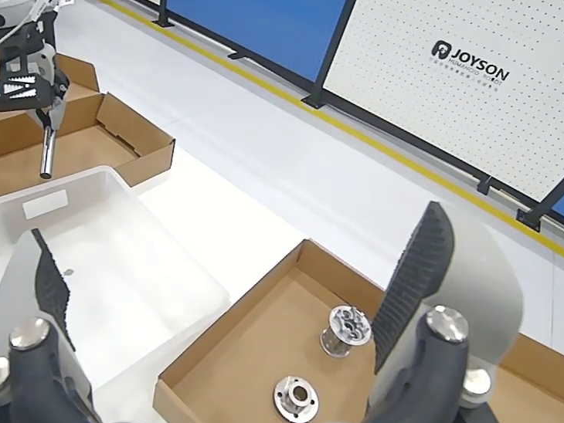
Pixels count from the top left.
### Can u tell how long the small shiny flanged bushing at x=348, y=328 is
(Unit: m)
0.072

